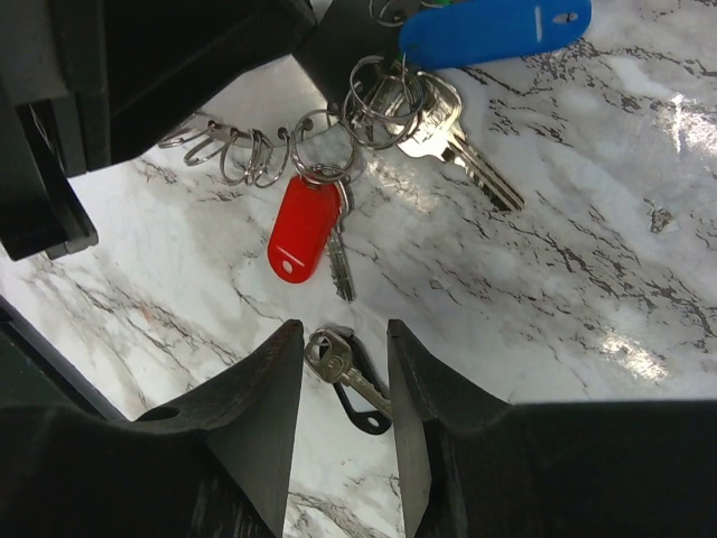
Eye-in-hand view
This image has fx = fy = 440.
Always grabbing the leftmost remaining item in view, which of the red tag at pixel [309, 210] or the key at pixel [439, 137] gets picked second?
Answer:
the key
A crop window is centered on the red tag at pixel [309, 210]. To re-center it on the key at pixel [439, 137], which way should it slide, right or left?
Answer:
right
